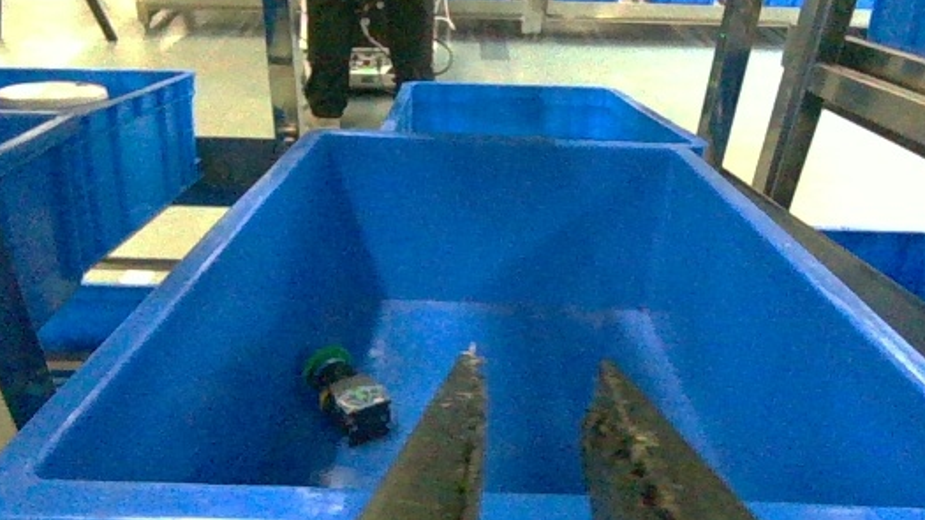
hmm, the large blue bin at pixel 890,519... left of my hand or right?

Right.

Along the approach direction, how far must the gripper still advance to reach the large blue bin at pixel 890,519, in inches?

2.5 in.

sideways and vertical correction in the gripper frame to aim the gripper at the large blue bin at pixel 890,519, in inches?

Right 4.7 in, down 4.7 in.

